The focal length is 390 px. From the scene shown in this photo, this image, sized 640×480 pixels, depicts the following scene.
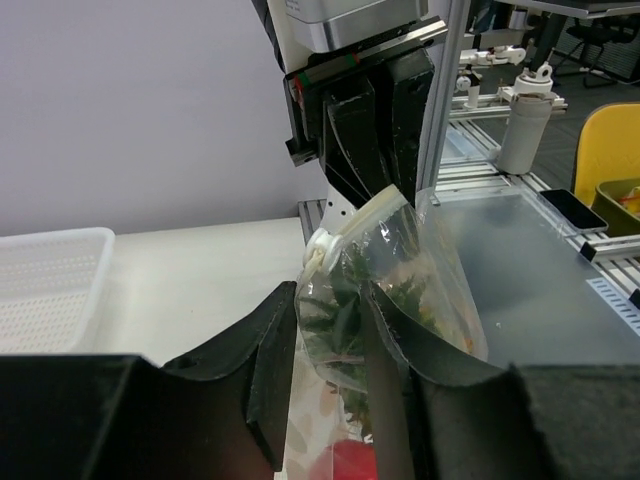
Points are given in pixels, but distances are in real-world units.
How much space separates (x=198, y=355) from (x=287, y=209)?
814mm

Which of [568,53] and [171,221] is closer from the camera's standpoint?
[171,221]

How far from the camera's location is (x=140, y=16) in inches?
24.13

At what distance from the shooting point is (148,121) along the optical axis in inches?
28.11

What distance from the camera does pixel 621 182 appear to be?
4.455 feet

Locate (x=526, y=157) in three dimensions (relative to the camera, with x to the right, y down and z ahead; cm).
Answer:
(49.4, -20.4, 95.0)

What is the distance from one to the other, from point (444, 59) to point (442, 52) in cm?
1.2

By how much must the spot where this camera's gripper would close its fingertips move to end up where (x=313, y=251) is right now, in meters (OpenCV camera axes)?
(-0.006, -0.014, 0.022)

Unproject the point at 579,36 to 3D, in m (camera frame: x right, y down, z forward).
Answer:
(2.831, -2.272, 4.298)

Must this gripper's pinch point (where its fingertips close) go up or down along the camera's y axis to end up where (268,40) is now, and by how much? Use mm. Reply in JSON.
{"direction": "up", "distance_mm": 364}

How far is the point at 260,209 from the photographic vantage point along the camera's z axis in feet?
2.862

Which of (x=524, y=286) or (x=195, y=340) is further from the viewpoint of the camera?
(x=524, y=286)

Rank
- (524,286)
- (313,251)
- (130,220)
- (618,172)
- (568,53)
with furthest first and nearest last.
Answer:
(568,53)
(618,172)
(130,220)
(524,286)
(313,251)

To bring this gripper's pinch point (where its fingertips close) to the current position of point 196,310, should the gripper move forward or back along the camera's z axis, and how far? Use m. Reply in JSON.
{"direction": "forward", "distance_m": 0.488}

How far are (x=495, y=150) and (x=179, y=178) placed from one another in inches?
31.59

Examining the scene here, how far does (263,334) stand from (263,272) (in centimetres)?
62.3

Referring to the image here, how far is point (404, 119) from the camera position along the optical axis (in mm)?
193

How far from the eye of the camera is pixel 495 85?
1.380m

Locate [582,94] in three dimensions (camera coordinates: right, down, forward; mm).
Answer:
(2682, -1523, 4022)

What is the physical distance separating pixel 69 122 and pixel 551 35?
4.282 feet

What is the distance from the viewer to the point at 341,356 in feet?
0.550

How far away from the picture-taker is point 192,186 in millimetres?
808

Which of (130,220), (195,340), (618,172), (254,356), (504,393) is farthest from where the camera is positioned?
(618,172)

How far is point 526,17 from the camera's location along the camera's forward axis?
861 mm

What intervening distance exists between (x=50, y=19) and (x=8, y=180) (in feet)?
1.042

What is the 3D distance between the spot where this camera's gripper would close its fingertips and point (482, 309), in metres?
0.555
